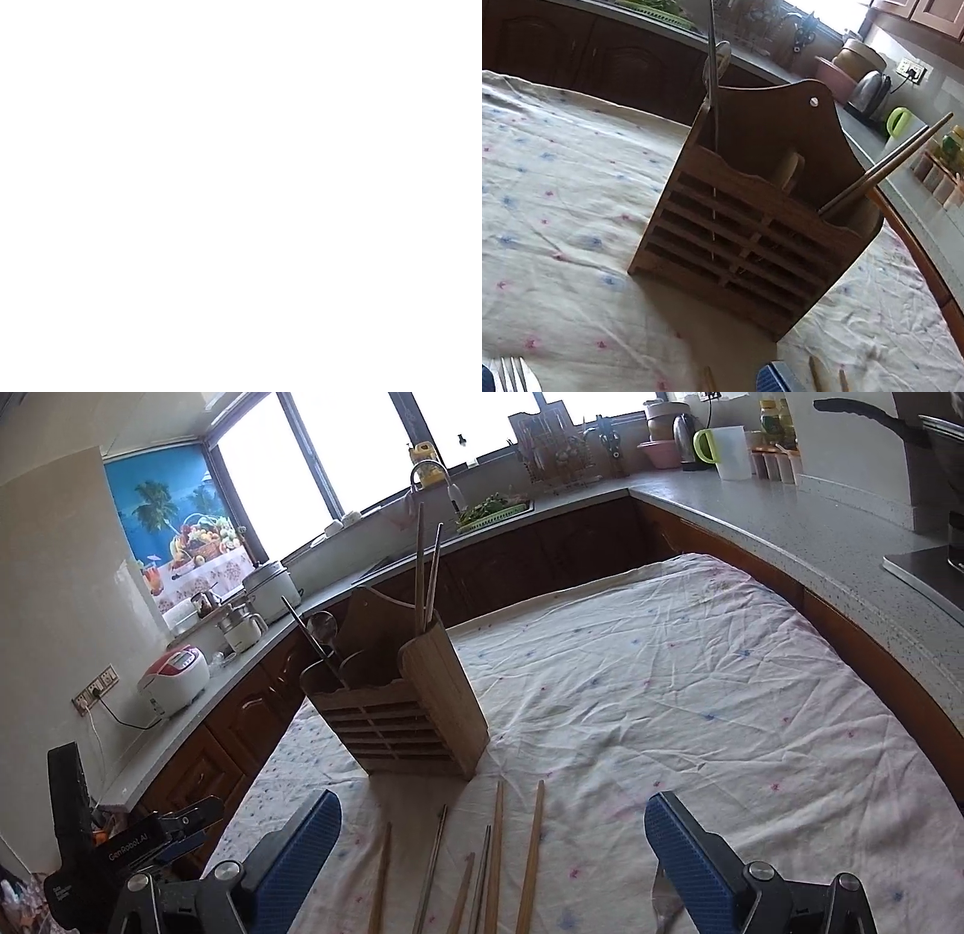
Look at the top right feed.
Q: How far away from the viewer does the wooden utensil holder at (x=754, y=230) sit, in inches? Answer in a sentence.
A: The distance between the lens and the wooden utensil holder at (x=754, y=230) is 10.7 inches.
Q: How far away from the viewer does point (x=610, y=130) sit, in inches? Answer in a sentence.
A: The distance between the lens and point (x=610, y=130) is 18.9 inches.
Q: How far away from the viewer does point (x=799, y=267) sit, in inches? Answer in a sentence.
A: The distance between the lens and point (x=799, y=267) is 11.0 inches.
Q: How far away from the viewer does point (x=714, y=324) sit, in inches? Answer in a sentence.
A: The distance between the lens and point (x=714, y=324) is 11.6 inches.
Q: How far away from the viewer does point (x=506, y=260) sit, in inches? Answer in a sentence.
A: The distance between the lens and point (x=506, y=260) is 9.4 inches.
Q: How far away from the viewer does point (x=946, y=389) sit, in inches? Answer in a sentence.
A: The distance between the lens and point (x=946, y=389) is 15.8 inches.
